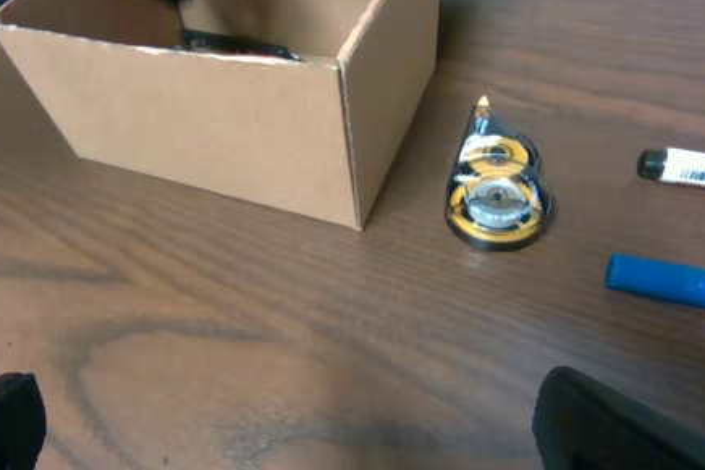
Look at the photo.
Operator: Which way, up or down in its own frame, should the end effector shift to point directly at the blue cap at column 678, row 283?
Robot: down
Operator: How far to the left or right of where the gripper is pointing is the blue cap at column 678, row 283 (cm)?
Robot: right by 15.4
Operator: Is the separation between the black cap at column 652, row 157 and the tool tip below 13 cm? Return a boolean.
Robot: False
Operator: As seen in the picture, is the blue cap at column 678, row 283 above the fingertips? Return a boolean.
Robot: True
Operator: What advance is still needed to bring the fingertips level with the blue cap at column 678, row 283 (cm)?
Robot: 10.4
